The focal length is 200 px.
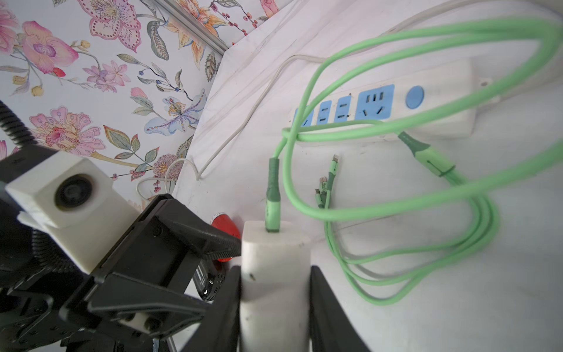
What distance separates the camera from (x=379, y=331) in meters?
0.16

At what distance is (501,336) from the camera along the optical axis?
11.8 cm

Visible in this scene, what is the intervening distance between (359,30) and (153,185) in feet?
2.23

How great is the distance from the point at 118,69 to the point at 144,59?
0.252 feet

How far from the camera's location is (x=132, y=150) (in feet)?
1.97

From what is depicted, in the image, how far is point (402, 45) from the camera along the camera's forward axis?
0.712 ft

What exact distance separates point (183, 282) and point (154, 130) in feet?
1.95

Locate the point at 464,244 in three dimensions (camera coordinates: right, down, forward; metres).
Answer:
(0.134, 0.050, 0.139)

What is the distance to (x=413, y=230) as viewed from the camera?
162mm

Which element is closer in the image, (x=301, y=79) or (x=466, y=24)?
(x=466, y=24)

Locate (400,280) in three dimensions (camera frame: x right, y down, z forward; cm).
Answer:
(9.9, 8.2, 15.5)

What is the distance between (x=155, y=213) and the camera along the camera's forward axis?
157mm

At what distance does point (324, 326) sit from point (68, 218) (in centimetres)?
13.8

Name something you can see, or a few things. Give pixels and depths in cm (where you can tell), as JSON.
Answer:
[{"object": "white charger adapter", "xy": [274, 249], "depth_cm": 7.5}, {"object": "green cable", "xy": [399, 204]}, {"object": "white power strip", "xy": [441, 100], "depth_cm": 15.3}]

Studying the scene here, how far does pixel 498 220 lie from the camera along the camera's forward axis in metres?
0.13

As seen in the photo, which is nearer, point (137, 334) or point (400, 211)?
point (137, 334)

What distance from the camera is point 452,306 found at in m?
0.13
